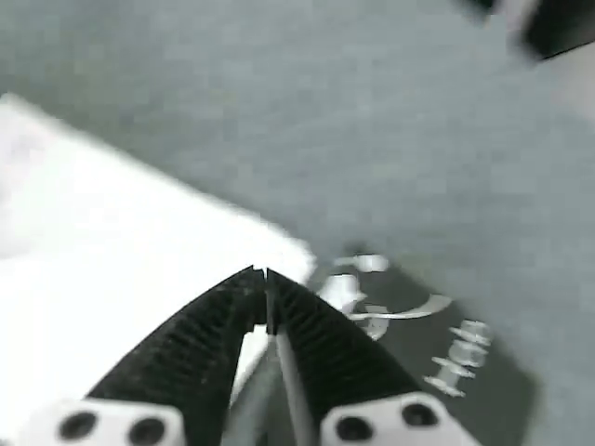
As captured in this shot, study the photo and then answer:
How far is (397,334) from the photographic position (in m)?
0.250

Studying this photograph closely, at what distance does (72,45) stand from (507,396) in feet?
1.092

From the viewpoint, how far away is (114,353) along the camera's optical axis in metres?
0.226

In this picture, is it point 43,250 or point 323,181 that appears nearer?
point 43,250

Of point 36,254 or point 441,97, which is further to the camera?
point 441,97

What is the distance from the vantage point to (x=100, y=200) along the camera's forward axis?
222mm

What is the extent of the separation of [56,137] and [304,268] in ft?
0.494

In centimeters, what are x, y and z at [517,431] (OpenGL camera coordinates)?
(15.2, -14.4, -28.5)

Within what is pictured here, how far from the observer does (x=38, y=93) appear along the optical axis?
0.214m

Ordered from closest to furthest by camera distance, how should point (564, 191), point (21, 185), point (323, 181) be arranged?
point (21, 185)
point (323, 181)
point (564, 191)

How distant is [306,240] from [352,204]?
0.037 meters

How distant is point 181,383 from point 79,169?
171 millimetres

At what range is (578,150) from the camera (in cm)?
30.1

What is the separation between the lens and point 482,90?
28.1 cm

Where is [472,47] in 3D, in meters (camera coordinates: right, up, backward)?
(0.118, 0.111, -0.278)

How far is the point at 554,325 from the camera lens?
0.983ft

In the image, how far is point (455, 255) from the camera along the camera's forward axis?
0.278m

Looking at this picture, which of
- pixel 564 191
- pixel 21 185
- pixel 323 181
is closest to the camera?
pixel 21 185

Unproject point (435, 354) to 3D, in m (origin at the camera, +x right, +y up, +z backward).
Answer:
(0.087, -0.083, -0.257)

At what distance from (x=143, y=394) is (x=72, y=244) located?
165mm

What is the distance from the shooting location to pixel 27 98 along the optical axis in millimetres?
213

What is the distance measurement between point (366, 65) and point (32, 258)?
21.6 centimetres

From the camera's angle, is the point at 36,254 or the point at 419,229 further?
the point at 419,229
